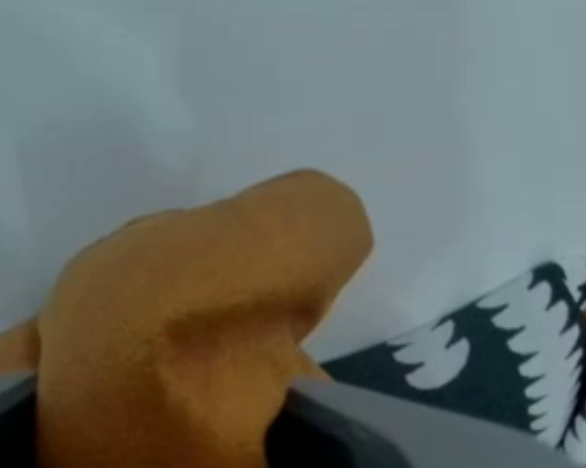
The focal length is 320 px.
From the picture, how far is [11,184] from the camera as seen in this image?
0.11 m

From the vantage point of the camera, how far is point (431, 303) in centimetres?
20.9

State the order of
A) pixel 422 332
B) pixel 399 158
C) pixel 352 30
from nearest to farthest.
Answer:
1. pixel 352 30
2. pixel 399 158
3. pixel 422 332

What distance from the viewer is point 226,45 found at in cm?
10.7

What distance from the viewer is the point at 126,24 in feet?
0.30

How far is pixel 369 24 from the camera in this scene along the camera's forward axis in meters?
0.11

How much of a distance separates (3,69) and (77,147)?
4.8cm

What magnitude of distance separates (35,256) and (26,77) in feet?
0.35

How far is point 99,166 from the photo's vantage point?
0.12m

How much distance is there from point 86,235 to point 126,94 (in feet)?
0.26

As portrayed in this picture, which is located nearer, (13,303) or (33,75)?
(33,75)

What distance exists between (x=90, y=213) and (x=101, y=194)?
0.01 meters

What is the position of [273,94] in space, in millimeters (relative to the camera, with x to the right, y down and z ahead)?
(-5, -53, 122)

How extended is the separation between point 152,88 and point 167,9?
0.100 ft

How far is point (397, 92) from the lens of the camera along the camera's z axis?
0.13m

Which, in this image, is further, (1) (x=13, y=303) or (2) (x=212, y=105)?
(1) (x=13, y=303)

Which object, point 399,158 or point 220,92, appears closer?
point 220,92

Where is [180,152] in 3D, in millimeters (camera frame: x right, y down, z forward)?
(-44, -34, 125)

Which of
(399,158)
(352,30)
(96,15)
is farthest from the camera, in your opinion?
(399,158)

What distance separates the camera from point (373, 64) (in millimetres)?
122

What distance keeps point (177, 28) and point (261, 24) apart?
0.099 ft

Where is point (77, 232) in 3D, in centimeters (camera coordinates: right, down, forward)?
(-10.7, 0.1, 13.9)

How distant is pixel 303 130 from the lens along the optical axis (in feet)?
0.43
